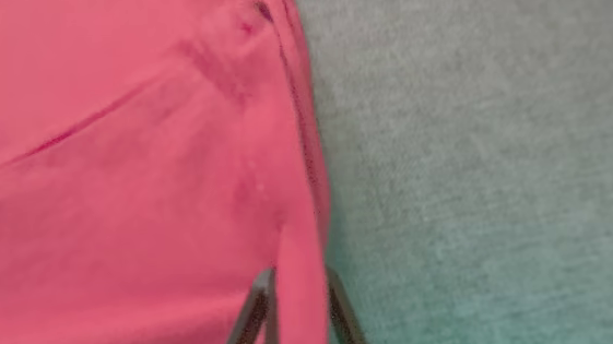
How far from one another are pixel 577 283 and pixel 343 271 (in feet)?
0.149

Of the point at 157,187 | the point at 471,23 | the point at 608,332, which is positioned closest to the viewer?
the point at 608,332

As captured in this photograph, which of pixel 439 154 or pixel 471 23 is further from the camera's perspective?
pixel 471 23

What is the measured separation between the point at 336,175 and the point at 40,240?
0.068 metres

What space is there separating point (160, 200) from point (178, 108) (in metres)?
0.025

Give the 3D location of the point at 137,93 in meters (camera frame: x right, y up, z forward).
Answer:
(-0.042, 0.019, 0.136)

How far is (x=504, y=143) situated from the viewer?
12.4cm

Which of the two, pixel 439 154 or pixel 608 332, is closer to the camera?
pixel 608 332

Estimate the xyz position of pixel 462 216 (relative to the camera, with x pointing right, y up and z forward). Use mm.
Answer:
(33, -10, 115)

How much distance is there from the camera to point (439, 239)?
0.113 m

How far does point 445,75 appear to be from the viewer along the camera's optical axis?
0.452 feet

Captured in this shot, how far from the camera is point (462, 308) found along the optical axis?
0.340ft

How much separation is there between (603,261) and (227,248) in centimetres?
7.5

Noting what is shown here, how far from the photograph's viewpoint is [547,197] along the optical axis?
11.5cm

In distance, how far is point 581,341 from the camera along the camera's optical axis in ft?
0.318

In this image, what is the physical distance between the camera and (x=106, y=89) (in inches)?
5.87

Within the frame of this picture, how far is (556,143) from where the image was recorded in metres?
0.122

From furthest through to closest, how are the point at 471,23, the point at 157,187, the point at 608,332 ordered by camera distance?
1. the point at 471,23
2. the point at 157,187
3. the point at 608,332

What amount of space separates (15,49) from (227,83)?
3.34 inches

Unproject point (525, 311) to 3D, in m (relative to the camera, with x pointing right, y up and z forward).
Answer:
(0.042, -0.027, 0.102)

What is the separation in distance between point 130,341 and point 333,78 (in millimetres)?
82

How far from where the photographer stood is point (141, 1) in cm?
17.2
